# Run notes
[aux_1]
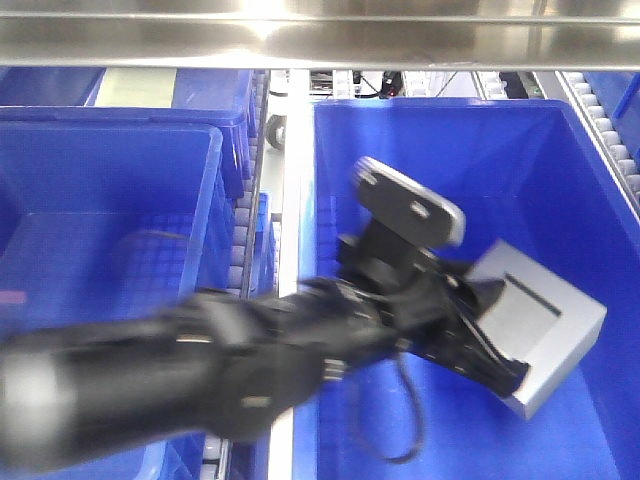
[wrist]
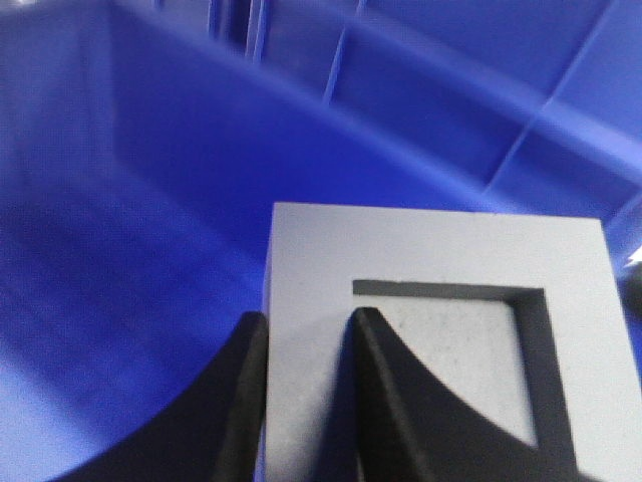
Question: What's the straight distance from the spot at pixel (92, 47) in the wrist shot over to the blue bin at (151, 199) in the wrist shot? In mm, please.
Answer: 143 mm

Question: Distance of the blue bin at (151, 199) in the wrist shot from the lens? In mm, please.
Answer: 482 mm

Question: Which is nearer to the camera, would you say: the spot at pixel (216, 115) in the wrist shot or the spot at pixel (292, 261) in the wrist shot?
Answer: the spot at pixel (292, 261) in the wrist shot

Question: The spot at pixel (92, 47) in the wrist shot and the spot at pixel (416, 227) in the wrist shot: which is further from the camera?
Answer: the spot at pixel (92, 47) in the wrist shot

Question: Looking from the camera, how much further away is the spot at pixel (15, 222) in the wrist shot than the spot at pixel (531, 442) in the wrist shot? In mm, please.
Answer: 306 mm

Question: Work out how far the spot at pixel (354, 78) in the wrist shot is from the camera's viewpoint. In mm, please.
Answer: 530 mm

